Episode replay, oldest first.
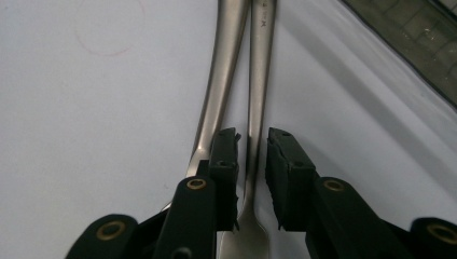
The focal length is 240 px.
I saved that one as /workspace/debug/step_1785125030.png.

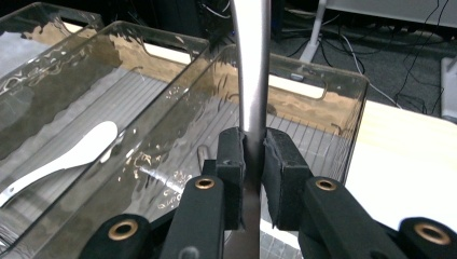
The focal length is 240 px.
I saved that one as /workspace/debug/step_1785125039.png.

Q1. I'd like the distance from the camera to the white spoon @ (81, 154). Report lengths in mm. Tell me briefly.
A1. Roughly 257mm from the viewpoint.

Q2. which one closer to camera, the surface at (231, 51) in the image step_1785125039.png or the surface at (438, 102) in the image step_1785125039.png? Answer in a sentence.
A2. That would be the surface at (231, 51) in the image step_1785125039.png.

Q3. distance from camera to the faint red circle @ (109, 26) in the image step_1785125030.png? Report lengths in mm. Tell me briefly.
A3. Roughly 126mm from the viewpoint.

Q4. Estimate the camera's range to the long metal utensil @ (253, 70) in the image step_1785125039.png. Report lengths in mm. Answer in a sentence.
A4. The depth is 83mm.

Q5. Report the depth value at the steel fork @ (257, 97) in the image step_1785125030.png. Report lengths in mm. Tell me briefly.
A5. Around 115mm.

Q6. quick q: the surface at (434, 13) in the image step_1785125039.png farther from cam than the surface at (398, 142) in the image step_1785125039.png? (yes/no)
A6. yes

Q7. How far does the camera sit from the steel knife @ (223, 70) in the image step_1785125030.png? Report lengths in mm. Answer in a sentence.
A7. The depth is 117mm.

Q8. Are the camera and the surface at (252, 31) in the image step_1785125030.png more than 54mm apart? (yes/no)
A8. yes

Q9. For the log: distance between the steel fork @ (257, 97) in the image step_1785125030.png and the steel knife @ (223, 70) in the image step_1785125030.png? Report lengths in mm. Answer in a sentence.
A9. That's roughly 21mm.

